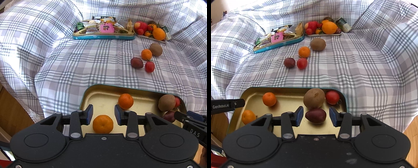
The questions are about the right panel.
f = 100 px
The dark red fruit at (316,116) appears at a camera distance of 7.8 inches.
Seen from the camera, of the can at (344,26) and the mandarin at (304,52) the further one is the can.
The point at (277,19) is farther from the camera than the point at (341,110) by 10.7 inches.
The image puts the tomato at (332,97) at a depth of 9.0 inches.
